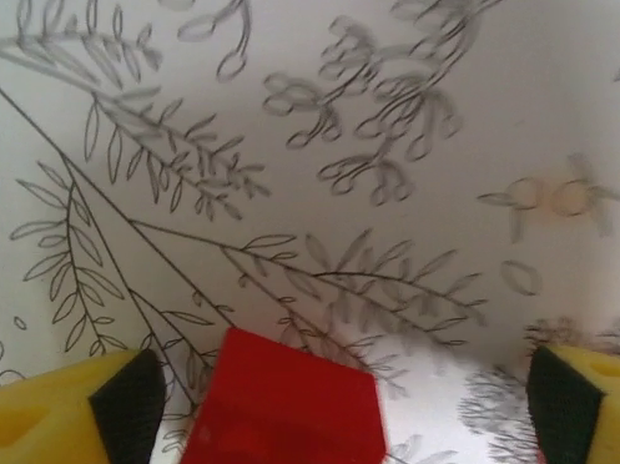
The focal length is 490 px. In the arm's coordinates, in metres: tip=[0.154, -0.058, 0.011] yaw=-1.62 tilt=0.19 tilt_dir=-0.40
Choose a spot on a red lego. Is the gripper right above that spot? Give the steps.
Red lego: at (275, 423)
Spot straight below the gripper: (344, 370)
Gap right in the image: about -0.012 m
Gap up in the image: about 0.000 m
Image right, in the arm's axes = (cos(yaw), sin(yaw)) = (cos(-1.62), sin(-1.62)) = (-0.049, -0.999)
Image up, in the arm's axes = (-sin(yaw), cos(yaw)) = (0.999, -0.049)
Move = gap right * image right + gap up * image up = -0.012 * (-0.049, -0.999) + 0.000 * (0.999, -0.049) = (0.001, 0.012) m
Target = tip + move = (0.154, -0.058) + (0.001, 0.012) = (0.155, -0.046) m
Length of the move = sqrt(0.001^2 + 0.012^2) = 0.012 m
Lined up (within 0.02 m)? 0.012 < 0.02, so yes
